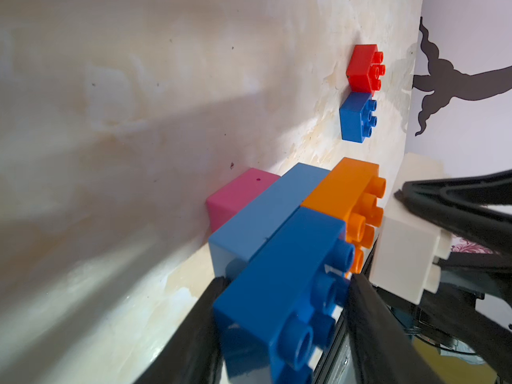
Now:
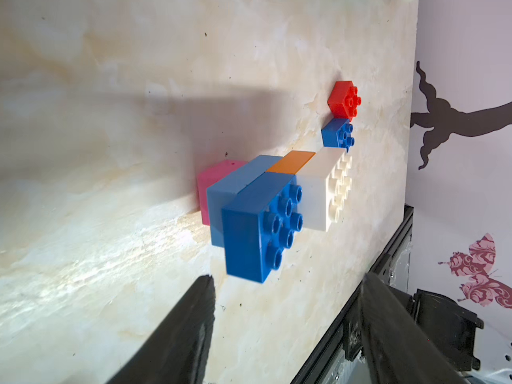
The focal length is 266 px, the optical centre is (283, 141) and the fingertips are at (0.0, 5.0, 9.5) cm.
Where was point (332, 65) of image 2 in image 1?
[353, 23]
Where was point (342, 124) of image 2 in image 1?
[365, 101]
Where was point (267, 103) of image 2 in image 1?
[283, 82]
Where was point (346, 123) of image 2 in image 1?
[369, 100]
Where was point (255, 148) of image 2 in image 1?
[267, 147]
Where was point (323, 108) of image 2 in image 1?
[342, 81]
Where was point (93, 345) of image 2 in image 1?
out of view
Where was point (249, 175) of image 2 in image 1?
[271, 215]
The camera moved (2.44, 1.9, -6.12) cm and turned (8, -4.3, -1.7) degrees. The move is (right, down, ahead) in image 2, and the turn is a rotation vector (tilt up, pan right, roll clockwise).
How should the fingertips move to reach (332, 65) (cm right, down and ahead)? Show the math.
Match in image 1: (353, 23)
Lens distortion: small
Without the rotation = (353, 23) rotated by (-8, 4.3, 1.7) degrees = (374, 65)
Parallax in x = 374 − 332 = 42 px
Pixels from centre = 374 − 283 = 91 px
Depth = (focal length × move right − pixels from centre × move ahead) / parallax = (266 × 2.44 − 91 × (-6.12)) / 42 = (649.04 − (-556.92)) / 42 = 1205.96 / 42 = 28.7 cm
Right of the camera ≈ 5.3 cm
Down from the camera ≈ -7.8 cm
Offset = (right, down, depth) − fingertips = (5.3, -7.8, 28.7) − (0.0, 5.0, 9.5) = (5.3, -12.8, 19.2) cm
Between the fingers? no
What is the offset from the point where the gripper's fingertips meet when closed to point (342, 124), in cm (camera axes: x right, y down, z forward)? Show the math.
Match in image 1: (365, 101)
Lens distortion: small
Without the rotation = (365, 101) rotated by (-8, 4.3, 1.7) degrees = (387, 141)
Parallax in x = 387 − 342 = 45 px
Pixels from centre = 387 − 283 = 104 px
Depth = (focal length × move right − pixels from centre × move ahead) / parallax = (266 × 2.44 − 104 × (-6.12)) / 45 = (649.04 − (-636.48)) / 45 = 1285.52 / 45 = 28.6 cm
Right of the camera ≈ 6.2 cm
Down from the camera ≈ -1.7 cm
Offset = (right, down, depth) − fingertips = (6.2, -1.7, 28.6) − (0.0, 5.0, 9.5) = (6.2, -6.7, 19.1) cm
Between the fingers? no
